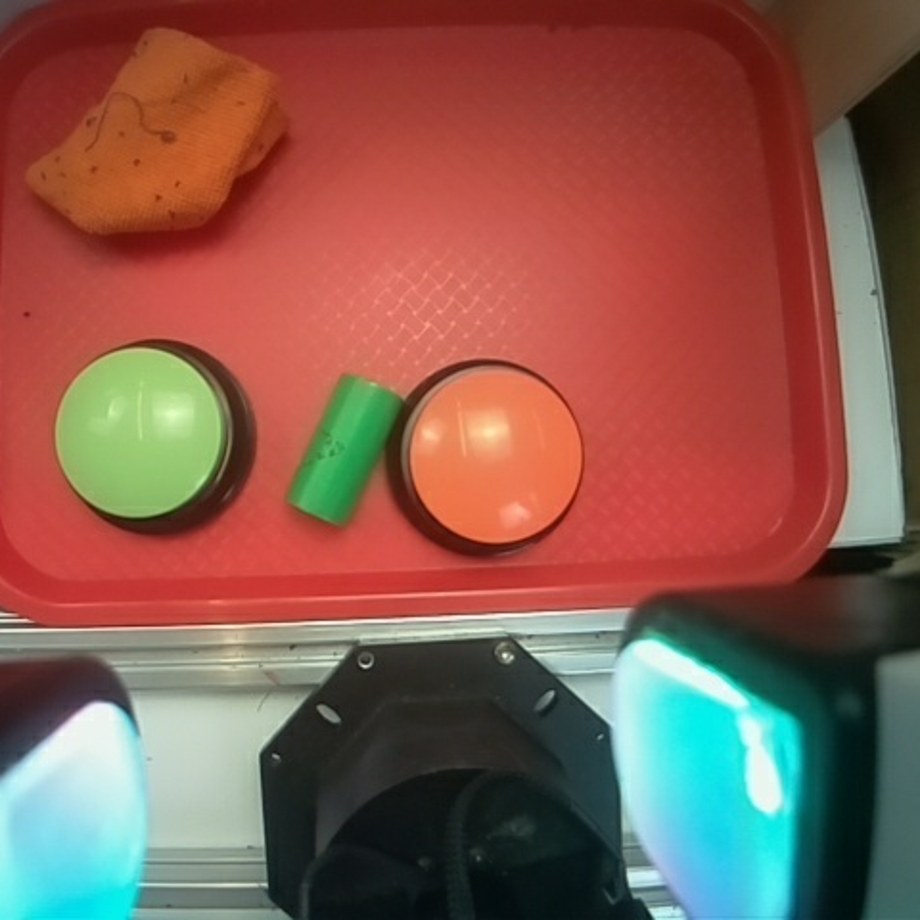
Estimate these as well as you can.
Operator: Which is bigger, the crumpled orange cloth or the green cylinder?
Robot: Looks like the crumpled orange cloth.
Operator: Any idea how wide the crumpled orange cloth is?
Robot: The crumpled orange cloth: about 6.8 centimetres.
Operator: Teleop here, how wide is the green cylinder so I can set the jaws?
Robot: That'd be about 2.8 centimetres.
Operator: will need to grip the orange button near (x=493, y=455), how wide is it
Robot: Somewhere near 7.3 centimetres.
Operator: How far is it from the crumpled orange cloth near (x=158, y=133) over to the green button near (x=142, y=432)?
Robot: I'd say 12.7 centimetres.
